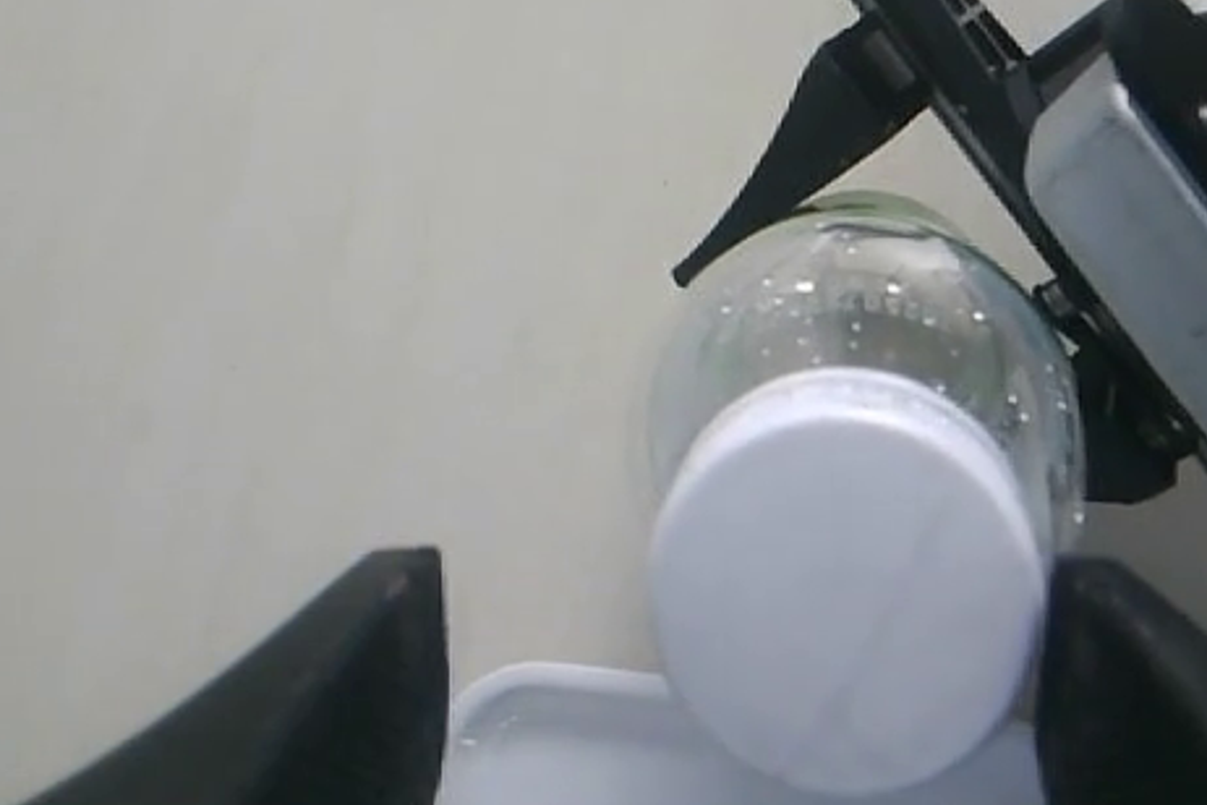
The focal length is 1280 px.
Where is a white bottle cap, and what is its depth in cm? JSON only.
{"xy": [847, 571], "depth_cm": 13.1}
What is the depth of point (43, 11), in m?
0.44
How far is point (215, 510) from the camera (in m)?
0.40
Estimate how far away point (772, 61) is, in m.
0.39
